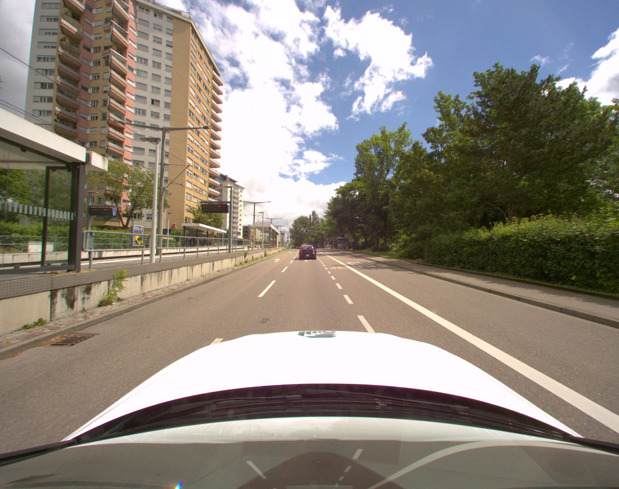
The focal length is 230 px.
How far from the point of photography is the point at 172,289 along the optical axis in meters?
7.56

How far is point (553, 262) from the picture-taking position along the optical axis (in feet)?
23.7

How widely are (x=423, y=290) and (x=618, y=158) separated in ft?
61.1

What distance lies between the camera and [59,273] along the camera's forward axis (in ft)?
15.6

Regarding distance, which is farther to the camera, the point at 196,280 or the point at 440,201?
the point at 440,201

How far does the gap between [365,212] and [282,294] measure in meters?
28.7

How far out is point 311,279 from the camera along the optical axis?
9.91m

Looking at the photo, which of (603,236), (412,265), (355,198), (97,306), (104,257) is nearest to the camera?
(97,306)

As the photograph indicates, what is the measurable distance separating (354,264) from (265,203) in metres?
33.5

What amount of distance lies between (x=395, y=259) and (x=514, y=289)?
1335 centimetres

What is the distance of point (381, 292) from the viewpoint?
23.5 feet

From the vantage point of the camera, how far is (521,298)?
19.6ft

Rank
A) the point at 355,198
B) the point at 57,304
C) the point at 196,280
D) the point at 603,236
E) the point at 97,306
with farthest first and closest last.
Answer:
the point at 355,198 → the point at 196,280 → the point at 603,236 → the point at 97,306 → the point at 57,304

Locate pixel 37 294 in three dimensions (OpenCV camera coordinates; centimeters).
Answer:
(-490, 89, 411)

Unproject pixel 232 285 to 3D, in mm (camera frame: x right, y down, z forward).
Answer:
(-3046, 1554, 8621)

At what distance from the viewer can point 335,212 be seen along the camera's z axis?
4674 cm

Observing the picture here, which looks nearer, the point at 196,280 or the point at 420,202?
the point at 196,280

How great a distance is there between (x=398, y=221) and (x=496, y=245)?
62.1 feet

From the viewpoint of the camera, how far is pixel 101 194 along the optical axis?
4519cm

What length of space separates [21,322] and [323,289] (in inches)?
253

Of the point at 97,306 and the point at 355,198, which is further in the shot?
the point at 355,198

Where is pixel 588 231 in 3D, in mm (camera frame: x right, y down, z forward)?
(7657, -336, 6449)

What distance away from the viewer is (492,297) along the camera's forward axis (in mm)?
6313
